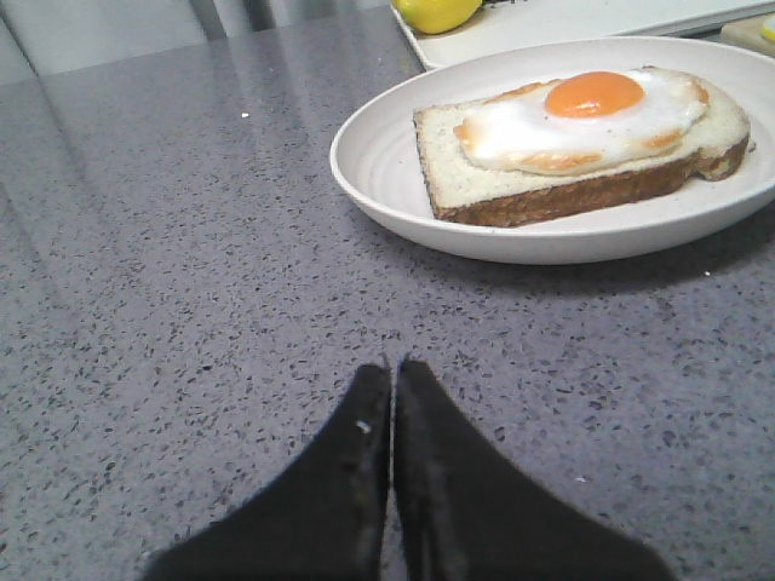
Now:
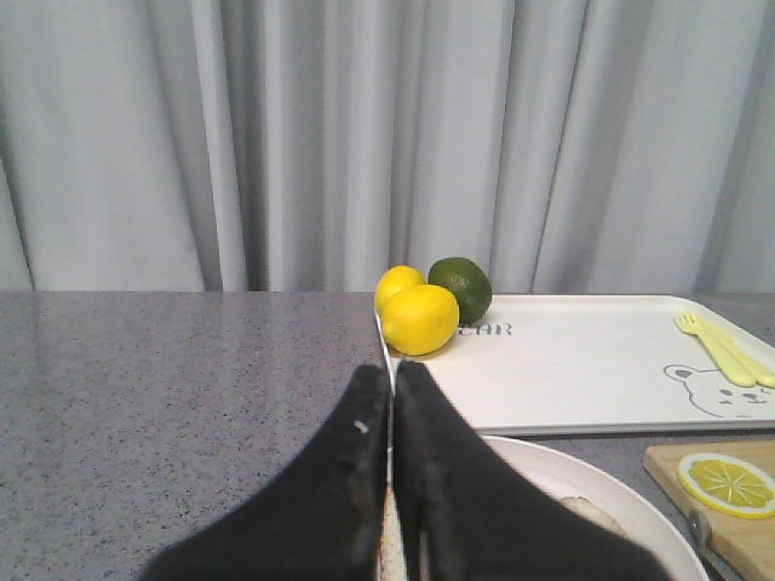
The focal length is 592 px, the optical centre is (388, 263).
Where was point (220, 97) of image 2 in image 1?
out of view
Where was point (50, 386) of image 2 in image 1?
[66, 133]
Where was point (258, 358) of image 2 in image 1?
[273, 73]
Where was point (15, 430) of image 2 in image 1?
[38, 166]
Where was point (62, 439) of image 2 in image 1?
[85, 162]
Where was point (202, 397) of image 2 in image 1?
[220, 109]
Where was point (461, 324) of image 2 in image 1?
[493, 1]
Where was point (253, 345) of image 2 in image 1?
[266, 66]
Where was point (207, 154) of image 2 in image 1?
out of view
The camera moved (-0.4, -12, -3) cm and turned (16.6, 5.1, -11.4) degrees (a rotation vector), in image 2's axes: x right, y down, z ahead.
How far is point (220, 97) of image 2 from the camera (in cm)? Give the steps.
Same point in image 1: out of view, so can't triangulate
Depth by eye ~ 64.5 cm
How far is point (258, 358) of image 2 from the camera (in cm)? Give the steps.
Same point in image 1: (273, 73)
Lens distortion: small
Without the rotation = (273, 73) rotated by (-16.6, -5.1, 11.4) degrees = (247, 225)
Shift in y = 225 - 358 = -133 px
Pixels from centre = 225 - 263 = -38 px
Depth = (focal length * move down - pixels from centre * move ahead) / shift = (592 * (-12) - (-38) * (-3)) / (-133) = (-7104 - 114) / (-133) = -7218 / (-133) = 54.3 cm
